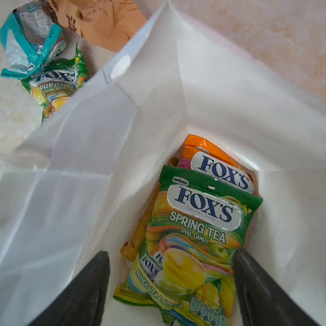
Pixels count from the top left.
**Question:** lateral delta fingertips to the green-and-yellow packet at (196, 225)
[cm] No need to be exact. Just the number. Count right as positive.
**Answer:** +3

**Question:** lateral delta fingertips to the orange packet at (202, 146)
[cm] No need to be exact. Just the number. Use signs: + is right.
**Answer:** +5

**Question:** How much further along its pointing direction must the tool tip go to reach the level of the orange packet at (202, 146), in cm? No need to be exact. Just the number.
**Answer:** 18

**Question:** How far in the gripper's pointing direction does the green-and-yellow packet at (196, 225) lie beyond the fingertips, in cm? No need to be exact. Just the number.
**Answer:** 10

